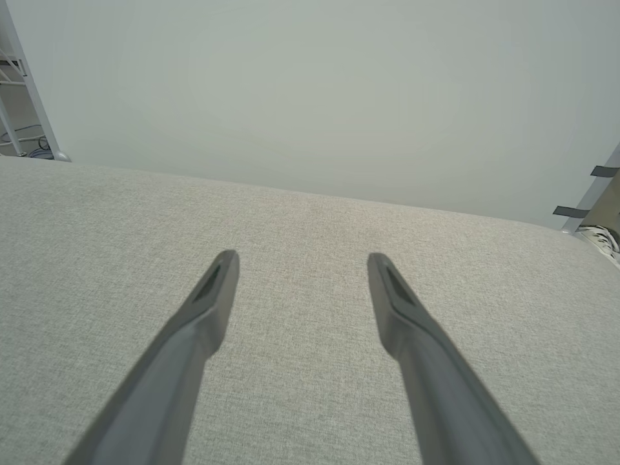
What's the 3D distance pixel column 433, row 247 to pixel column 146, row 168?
67.1 centimetres
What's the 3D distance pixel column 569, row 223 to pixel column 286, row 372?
71.9 centimetres
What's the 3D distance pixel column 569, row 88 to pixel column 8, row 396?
78.6 centimetres
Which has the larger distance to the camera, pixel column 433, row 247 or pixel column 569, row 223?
pixel column 569, row 223
